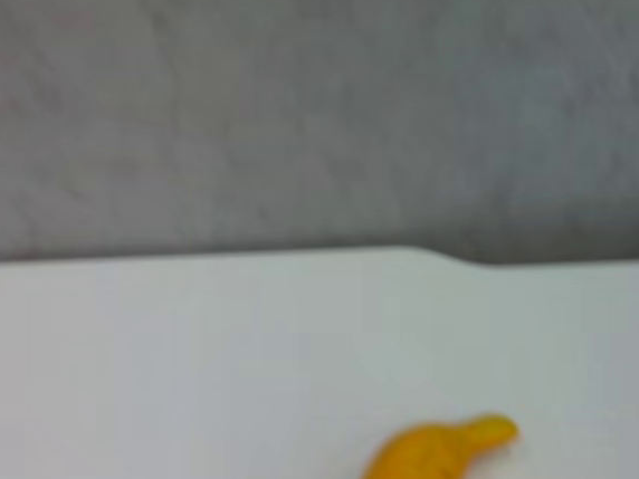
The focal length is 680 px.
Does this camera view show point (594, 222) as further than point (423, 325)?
Yes

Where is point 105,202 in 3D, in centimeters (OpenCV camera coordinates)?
(-12.7, -2.2, 40.2)

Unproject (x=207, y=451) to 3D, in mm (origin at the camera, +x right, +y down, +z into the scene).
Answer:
(-52, 99, 315)

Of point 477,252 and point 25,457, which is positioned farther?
point 477,252

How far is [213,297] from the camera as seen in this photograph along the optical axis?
0.396 meters

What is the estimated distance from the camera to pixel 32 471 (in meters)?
0.305

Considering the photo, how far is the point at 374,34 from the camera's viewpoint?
33.8 cm

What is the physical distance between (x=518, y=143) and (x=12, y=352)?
30.5cm

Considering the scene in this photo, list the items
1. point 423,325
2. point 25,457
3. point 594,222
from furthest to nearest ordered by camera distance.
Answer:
1. point 594,222
2. point 423,325
3. point 25,457

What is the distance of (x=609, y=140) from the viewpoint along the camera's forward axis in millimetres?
405

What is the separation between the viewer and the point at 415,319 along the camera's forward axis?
1.265ft

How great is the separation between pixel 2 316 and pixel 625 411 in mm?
334

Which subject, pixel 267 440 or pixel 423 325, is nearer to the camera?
pixel 267 440

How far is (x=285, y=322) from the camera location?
0.381 metres

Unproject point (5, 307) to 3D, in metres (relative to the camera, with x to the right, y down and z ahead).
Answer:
(-0.180, 0.039, 0.388)

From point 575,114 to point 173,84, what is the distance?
222mm

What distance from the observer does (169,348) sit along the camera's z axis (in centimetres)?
36.4

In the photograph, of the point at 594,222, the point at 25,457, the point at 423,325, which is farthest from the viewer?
the point at 594,222

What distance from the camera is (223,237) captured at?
0.427 m

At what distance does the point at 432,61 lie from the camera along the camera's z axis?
353 millimetres

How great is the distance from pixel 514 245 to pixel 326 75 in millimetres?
185

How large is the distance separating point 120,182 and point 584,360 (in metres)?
0.275

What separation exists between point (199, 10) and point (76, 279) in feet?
0.588
